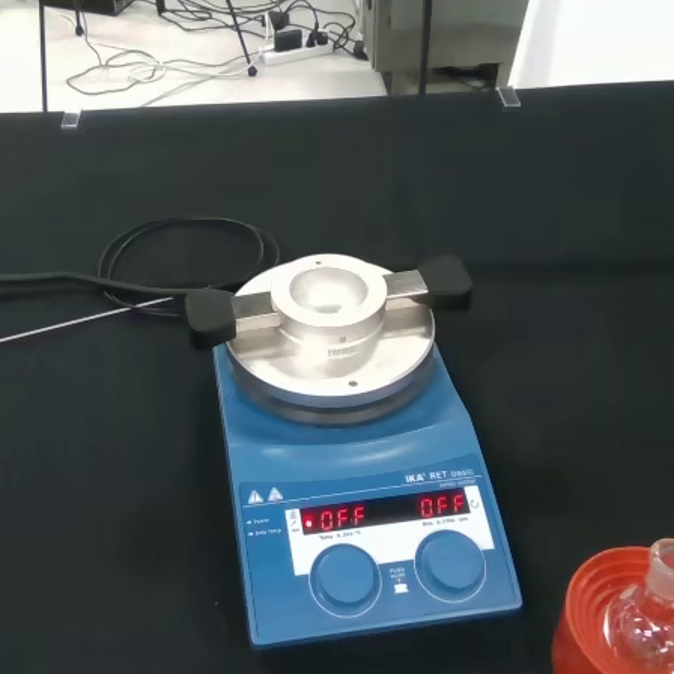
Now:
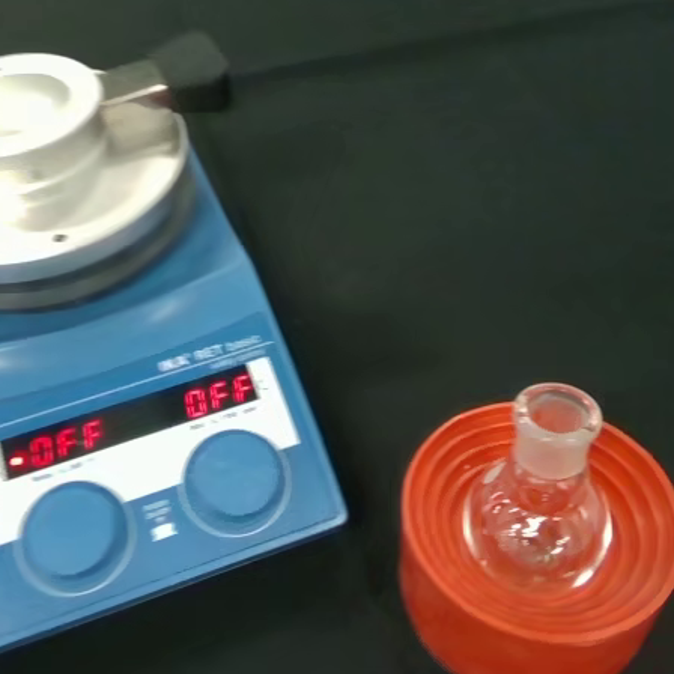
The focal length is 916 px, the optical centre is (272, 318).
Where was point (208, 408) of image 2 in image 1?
[434, 513]
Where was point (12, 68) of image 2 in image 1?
[328, 263]
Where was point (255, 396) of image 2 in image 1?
[467, 510]
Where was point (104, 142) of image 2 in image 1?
[383, 322]
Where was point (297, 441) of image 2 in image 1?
[493, 546]
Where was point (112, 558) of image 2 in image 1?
[368, 598]
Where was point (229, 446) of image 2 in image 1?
[447, 540]
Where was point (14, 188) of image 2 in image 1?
[326, 346]
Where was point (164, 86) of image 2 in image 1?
[427, 291]
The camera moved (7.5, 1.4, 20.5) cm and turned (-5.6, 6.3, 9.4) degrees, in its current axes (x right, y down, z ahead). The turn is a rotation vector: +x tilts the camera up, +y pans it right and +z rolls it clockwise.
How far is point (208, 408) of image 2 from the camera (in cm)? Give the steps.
In image 1: (434, 513)
Lens distortion: small
Without the rotation = (434, 513) rotated by (5.6, -6.3, -9.4) degrees = (352, 399)
Parallax in x = 352 - 208 = 144 px
Pixels from centre = 352 - 272 = 80 px
Depth = (focal length * move right - pixels from centre * move ahead) / parallax = (916 * 7.5 - 80 * 20.5) / 144 = (6870 - 1640) / 144 = 5230 / 144 = 36.3 cm
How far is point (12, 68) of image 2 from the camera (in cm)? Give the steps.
In image 1: (328, 263)
Lens distortion: small
Without the rotation = (328, 263) rotated by (5.6, -6.3, -9.4) degrees = (210, 172)
Parallax in x = 210 - 12 = 198 px
Pixels from centre = 210 - 272 = -62 px
Depth = (focal length * move right - pixels from centre * move ahead) / parallax = (916 * 7.5 - (-62) * 20.5) / 198 = (6870 - (-1271)) / 198 = 8141 / 198 = 41.1 cm
